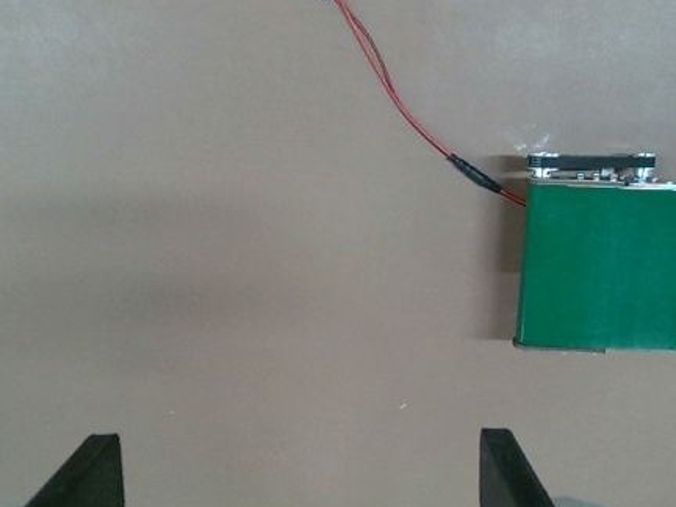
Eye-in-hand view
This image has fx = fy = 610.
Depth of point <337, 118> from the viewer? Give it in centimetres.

58.1 centimetres.

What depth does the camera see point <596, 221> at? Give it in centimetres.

52.7 centimetres.

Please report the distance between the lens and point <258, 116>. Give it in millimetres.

584 millimetres.

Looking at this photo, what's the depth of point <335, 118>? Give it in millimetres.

581 millimetres.

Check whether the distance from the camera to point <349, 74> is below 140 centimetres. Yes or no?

Yes.

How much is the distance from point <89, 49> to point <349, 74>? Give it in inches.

9.9 inches.

